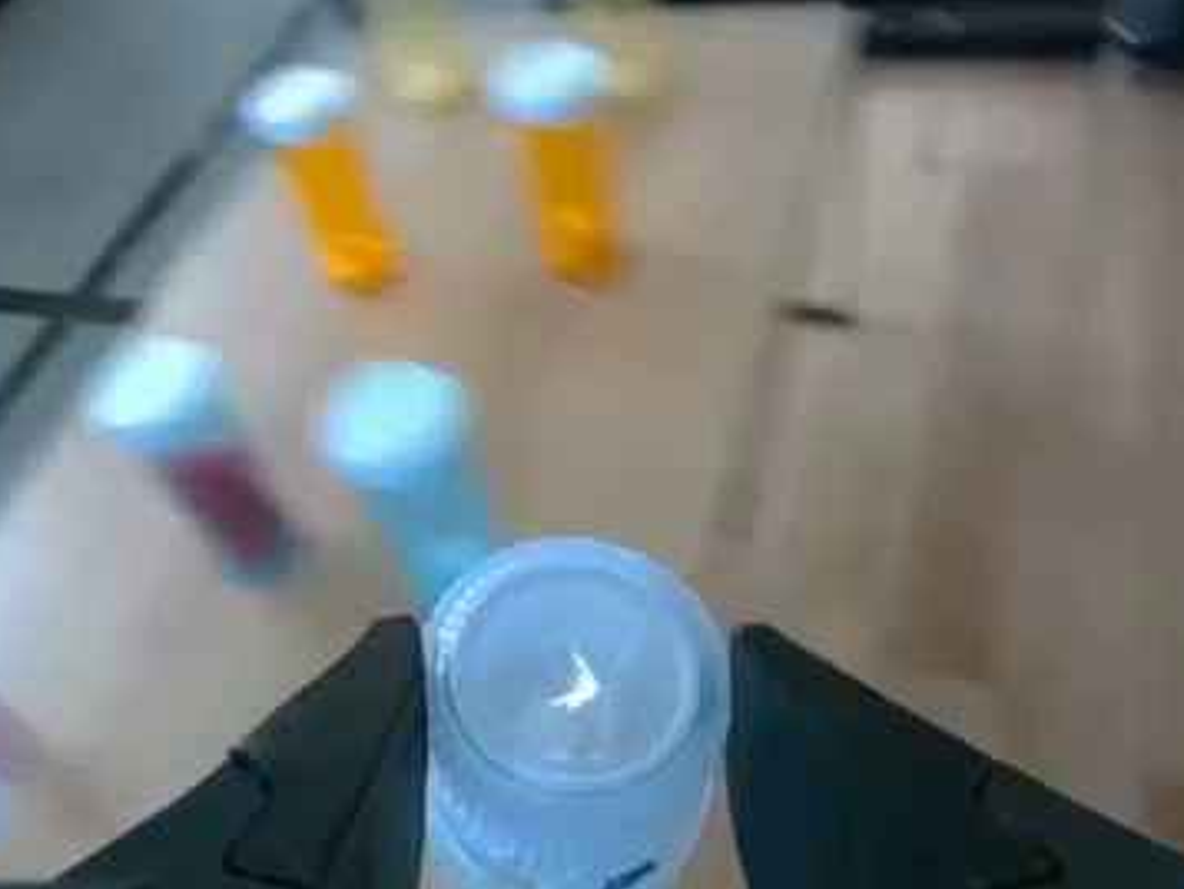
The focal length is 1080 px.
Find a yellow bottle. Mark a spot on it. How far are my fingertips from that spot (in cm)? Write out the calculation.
Where the fingertips would meet: pixel (594, 678), depth ≈ 11.0 cm
Yellow bottle: pixel (300, 104), depth ≈ 28.7 cm
Ahead = object depth - fingertip depth = 28.7 - 11.0 = 17.7 cm
Right of the fingertips ≈ -6.2 cm
Down from the fingertips ≈ -12.2 cm
Total distance = √(ahead² + right² + down²) = √(17.7² + (-6.2)² + (-12.2)²) = 22.4 cm
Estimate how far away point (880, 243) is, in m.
0.50
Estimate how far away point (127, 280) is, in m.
2.04
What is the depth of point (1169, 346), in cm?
42.8
